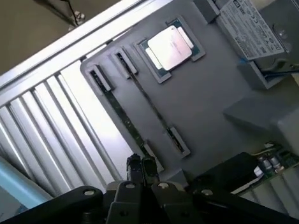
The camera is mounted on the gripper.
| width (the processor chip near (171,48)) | 0.037 m. |
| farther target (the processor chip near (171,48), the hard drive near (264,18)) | The processor chip. |
